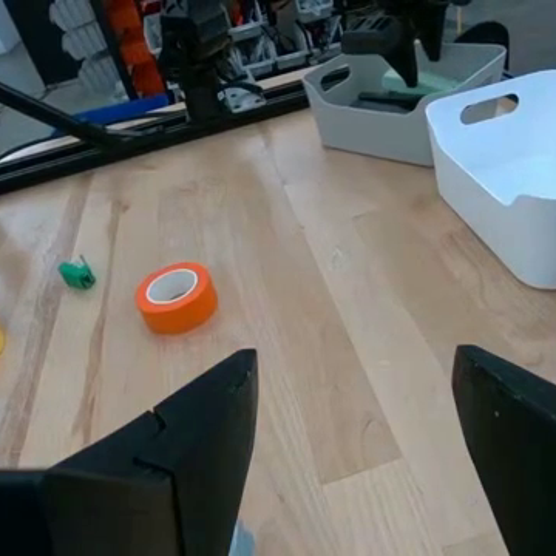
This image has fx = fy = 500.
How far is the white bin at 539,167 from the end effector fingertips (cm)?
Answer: Approx. 43.8 centimetres.
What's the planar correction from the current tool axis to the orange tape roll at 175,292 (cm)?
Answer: 11.7 centimetres left / 9.8 centimetres down.
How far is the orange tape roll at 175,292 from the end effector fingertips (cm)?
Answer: Approx. 32.1 centimetres.
